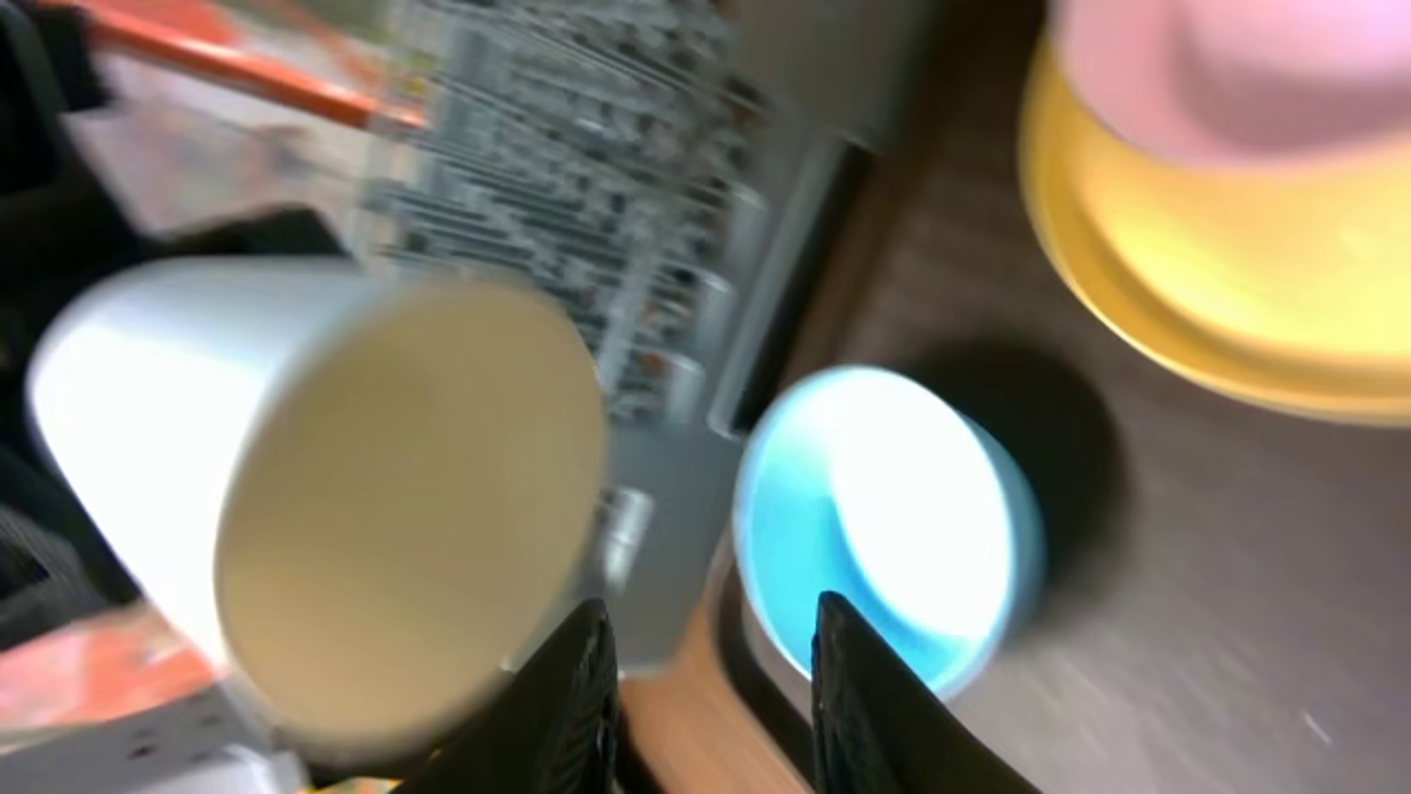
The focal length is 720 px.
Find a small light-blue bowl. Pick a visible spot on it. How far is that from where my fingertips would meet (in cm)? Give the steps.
Where the fingertips would meet: pixel (697, 657), depth ≈ 9.5 cm
Small light-blue bowl: pixel (885, 497), depth ≈ 30.4 cm
Ahead = object depth - fingertip depth = 30.4 - 9.5 = 20.9 cm
Right of the fingertips ≈ 7.9 cm
Down from the fingertips ≈ 0.9 cm
Distance = √(ahead² + right² + down²) = √(20.9² + 7.9² + 0.9²) = 22.4 cm
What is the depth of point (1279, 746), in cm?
19.9
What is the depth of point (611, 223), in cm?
47.5
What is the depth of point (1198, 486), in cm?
21.8
